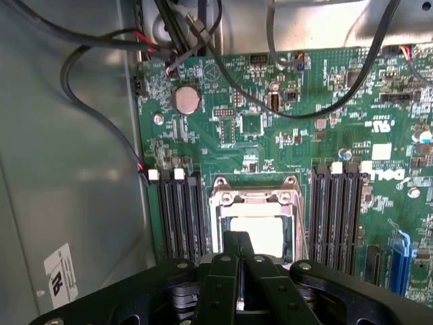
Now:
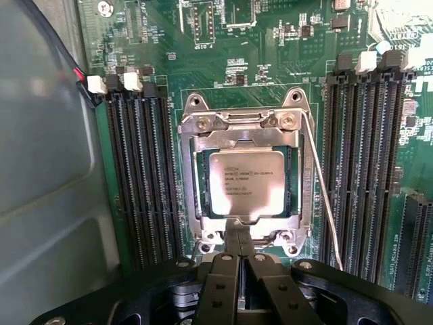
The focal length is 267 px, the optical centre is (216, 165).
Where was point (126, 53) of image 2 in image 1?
[172, 148]
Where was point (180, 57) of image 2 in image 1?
[210, 153]
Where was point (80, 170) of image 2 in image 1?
[139, 231]
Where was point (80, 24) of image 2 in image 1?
[139, 128]
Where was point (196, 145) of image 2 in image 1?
[221, 212]
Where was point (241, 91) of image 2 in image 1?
[253, 176]
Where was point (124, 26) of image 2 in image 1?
[171, 130]
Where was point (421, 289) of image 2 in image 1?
hidden
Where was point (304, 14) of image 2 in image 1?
[296, 129]
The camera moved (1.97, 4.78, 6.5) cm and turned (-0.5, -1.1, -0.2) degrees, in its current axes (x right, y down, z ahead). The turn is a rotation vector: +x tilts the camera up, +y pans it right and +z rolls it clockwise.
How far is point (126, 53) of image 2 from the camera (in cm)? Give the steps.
In image 1: (172, 148)
Lens distortion: small
Corrected for the turn = (172, 148) rotated by (0.5, 1.1, 0.2) degrees = (177, 146)
Shift in y = 146 - 53 = 93 px
Pixels from centre = 146 - 165 = -19 px
Depth = (focal length × move down - pixels from centre × move ahead) / shift = (267 × 4.78 - (-19) × 6.5) / 93 = (1276.26 - (-123.5)) / 93 = 1399.76 / 93 = 15.1 cm
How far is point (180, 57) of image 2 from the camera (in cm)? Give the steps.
In image 1: (210, 153)
Lens distortion: small
Corrected for the turn = (210, 153) rotated by (0.5, 1.1, 0.2) degrees = (215, 151)
Shift in y = 151 - 57 = 94 px
Pixels from centre = 151 - 165 = -14 px
Depth = (focal length × move down - pixels from centre × move ahead) / shift = (267 × 4.78 - (-14) × 6.5) / 94 = (1276.26 - (-91)) / 94 = 1367.26 / 94 = 14.5 cm
